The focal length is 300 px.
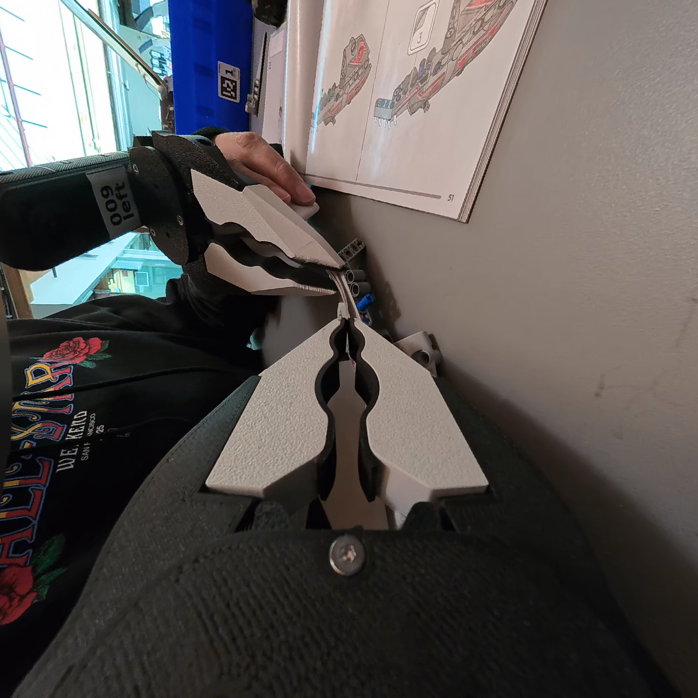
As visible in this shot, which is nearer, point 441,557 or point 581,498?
point 441,557

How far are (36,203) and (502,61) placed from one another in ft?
0.715

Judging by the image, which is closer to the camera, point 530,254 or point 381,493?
point 381,493

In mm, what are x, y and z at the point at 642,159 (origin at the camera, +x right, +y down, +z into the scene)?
(71, -46, 73)

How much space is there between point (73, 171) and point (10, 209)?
0.041 metres

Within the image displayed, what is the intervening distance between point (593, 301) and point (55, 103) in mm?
6760

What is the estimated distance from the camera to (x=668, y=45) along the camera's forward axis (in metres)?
0.068

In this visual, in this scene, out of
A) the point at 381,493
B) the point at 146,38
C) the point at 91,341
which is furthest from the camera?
the point at 146,38

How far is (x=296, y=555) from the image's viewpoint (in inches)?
1.96

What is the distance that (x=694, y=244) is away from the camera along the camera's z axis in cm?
6.6

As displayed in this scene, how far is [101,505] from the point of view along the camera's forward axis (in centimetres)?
24.0

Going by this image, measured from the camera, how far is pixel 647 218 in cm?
7.3

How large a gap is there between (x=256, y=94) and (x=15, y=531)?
0.520m

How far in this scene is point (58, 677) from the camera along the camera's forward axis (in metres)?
0.040

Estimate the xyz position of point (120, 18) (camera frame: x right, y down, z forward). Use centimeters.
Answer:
(-306.6, -441.9, 394.7)

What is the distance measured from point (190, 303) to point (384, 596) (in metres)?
0.433

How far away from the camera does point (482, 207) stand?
0.368 ft

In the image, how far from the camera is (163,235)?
0.690 ft

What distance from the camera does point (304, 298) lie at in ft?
0.942

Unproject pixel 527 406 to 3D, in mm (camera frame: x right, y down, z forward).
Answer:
(60, 19, 101)

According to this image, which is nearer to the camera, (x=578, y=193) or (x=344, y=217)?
(x=578, y=193)

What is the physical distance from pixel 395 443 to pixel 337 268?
11.3 centimetres

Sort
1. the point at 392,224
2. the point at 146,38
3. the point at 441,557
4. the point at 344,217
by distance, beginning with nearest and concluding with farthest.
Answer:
the point at 441,557 < the point at 392,224 < the point at 344,217 < the point at 146,38
